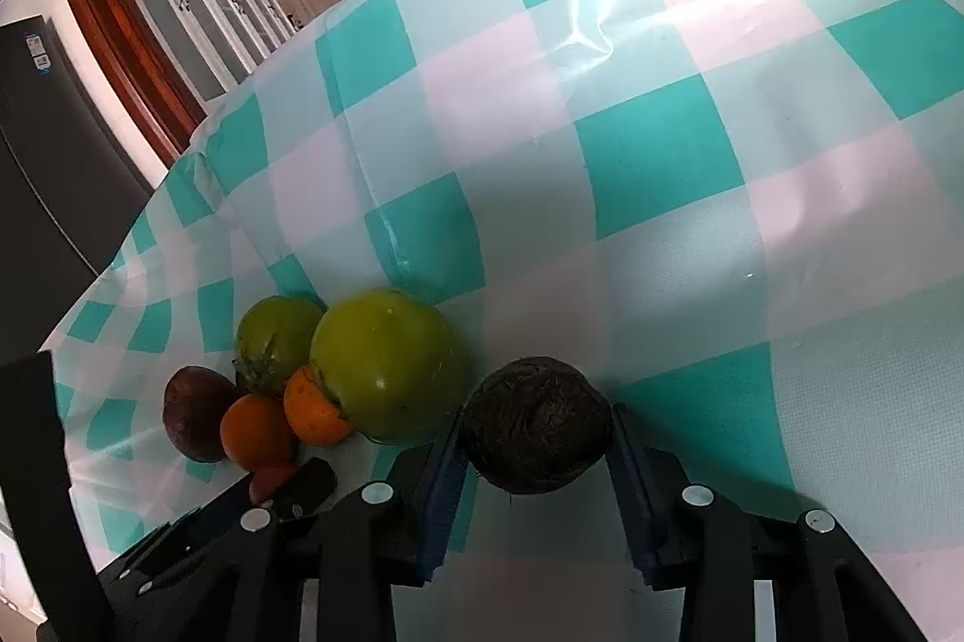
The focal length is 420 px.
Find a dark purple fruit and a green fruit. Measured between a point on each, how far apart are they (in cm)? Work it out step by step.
Dark purple fruit: pixel (533, 424), depth ≈ 10.6 cm
Green fruit: pixel (390, 360), depth ≈ 13.3 cm
Difference across the image ≈ 5.0 cm
Depth difference = 13.3 - 10.6 = 2.7 cm
Distance = sqrt(difference across the image^2 + depth difference^2) = sqrt(5.0^2 + 2.7^2) = 5.7 cm
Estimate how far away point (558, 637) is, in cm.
9.3
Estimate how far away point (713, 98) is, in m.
0.12
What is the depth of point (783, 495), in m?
0.07
